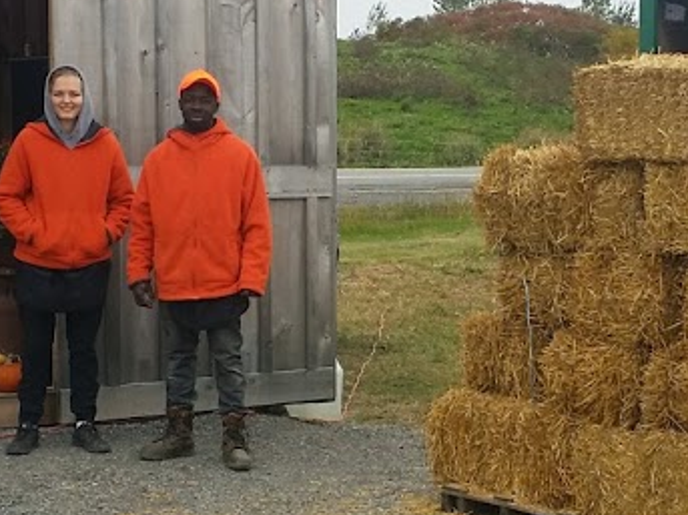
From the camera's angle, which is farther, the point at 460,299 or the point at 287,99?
the point at 460,299

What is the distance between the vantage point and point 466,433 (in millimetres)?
7794

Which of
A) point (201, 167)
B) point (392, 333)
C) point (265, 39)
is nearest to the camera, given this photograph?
point (201, 167)

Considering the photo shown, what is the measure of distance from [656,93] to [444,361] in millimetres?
6105

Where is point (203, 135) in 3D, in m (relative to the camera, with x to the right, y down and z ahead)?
(-0.72, -0.63, 8.81)

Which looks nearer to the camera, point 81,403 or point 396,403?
point 81,403

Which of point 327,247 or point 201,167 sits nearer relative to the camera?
point 201,167

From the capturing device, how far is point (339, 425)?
10.4 m

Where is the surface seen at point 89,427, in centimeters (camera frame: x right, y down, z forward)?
(-138, 93, 926)

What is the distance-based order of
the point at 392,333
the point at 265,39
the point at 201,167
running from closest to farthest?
the point at 201,167 → the point at 265,39 → the point at 392,333

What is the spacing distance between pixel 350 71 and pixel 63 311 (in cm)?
3847

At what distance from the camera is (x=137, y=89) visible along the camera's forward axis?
982cm

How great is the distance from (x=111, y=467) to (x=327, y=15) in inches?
130

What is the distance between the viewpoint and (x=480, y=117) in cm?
4321

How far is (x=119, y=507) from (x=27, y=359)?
158cm

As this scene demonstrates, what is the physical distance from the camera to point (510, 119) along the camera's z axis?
142 ft

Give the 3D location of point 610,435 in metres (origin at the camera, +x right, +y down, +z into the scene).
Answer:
(1.15, 0.77, 7.15)

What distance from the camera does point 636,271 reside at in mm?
7068

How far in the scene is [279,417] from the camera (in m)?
10.5

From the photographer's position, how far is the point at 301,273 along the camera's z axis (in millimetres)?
10464

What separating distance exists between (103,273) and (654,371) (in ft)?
11.1

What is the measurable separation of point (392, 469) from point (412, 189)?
1902 centimetres

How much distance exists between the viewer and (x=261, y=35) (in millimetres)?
10292
